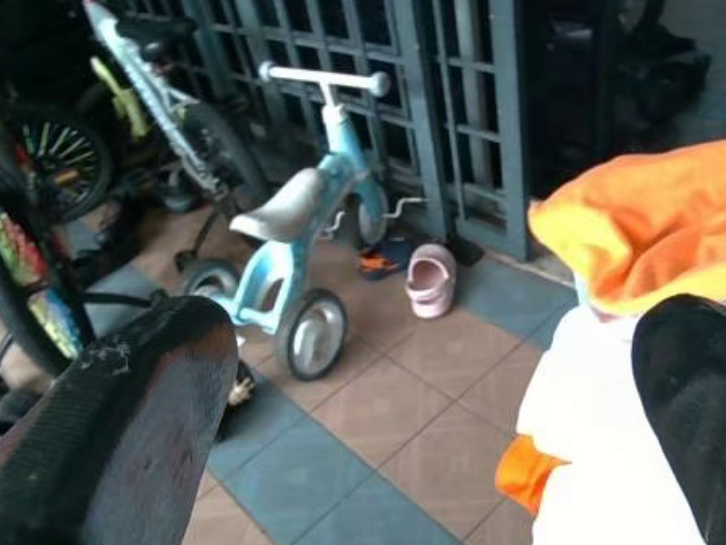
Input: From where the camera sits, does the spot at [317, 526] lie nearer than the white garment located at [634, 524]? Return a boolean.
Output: false
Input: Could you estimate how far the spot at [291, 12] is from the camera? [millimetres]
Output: Roughly 1477 mm.
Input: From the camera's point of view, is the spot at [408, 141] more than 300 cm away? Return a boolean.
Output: false
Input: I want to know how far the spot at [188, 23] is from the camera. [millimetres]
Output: Estimated at 1414 mm.
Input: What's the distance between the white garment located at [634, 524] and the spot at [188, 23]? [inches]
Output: Roughly 55 in.
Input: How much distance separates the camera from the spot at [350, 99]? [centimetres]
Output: About 149 cm from the camera.
